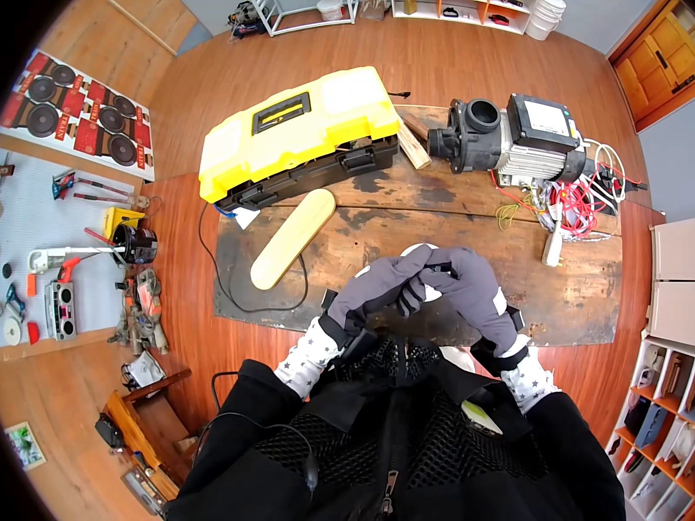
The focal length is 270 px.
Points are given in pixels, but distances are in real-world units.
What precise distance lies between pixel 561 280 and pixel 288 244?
69.3 cm

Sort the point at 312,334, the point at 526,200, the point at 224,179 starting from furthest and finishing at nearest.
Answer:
1. the point at 526,200
2. the point at 224,179
3. the point at 312,334

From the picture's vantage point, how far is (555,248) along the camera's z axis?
1.560 feet

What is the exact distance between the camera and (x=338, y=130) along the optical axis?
400 mm

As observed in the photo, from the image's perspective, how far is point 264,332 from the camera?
4.971 ft

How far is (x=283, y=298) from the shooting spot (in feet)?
2.101

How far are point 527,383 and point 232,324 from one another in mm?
1625

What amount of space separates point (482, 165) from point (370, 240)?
0.979ft

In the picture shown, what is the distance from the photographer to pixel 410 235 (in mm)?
590

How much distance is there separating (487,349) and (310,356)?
257mm

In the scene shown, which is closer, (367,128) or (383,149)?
(367,128)

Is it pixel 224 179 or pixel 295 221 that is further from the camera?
pixel 295 221

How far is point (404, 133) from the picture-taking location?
0.575 metres

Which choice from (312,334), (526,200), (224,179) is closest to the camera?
(312,334)

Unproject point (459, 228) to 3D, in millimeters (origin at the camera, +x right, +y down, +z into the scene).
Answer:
(254, -75, 569)

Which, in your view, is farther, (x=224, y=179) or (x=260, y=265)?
(x=260, y=265)

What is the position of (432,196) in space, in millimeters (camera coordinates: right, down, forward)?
(194, -150, 582)

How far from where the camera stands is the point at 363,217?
0.615 meters

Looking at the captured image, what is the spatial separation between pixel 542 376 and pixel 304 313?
51.9 centimetres

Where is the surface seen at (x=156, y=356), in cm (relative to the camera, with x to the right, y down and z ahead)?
(-158.7, 74.9, 165.9)

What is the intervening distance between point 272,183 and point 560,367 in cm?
179.9

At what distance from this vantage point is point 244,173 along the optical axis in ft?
1.435

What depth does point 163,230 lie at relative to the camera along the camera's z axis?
172.0cm
